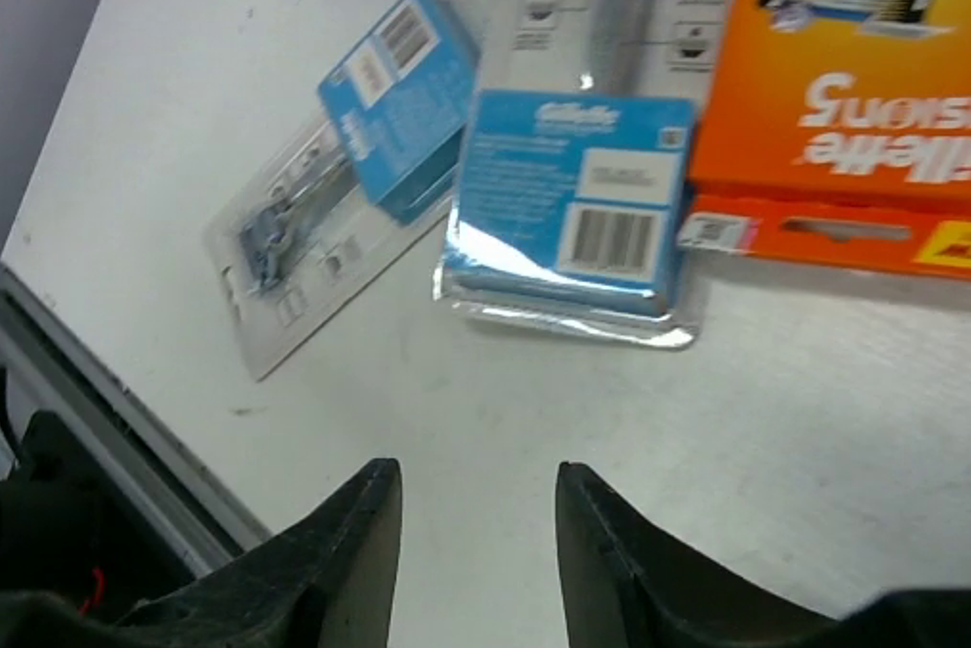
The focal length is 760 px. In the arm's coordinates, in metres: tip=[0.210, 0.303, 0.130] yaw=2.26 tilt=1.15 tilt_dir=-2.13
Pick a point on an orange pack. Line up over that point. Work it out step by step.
Orange pack: pixel (901, 71)
Where the gripper would land: (695, 482)
Gap right in the picture ≈ 0.074 m
Gap up in the picture ≈ 0.117 m
Picture right, in the arm's axes = (cos(yaw), sin(yaw)) = (cos(2.26), sin(2.26)) = (-0.636, 0.772)
Picture up, in the arm's axes = (-sin(yaw), cos(yaw)) = (-0.772, -0.636)
Move = gap right * picture right + gap up * picture up = 0.074 * (-0.636, 0.772) + 0.117 * (-0.772, -0.636) = (-0.137, -0.017) m
Target = tip + move = (0.210, 0.303) + (-0.137, -0.017) = (0.073, 0.286) m
Distance to move = sqrt((-0.137)^2 + (-0.017)^2) = 0.138 m
Lined up already (within 0.02 m)? 0.138 >= 0.02, so no
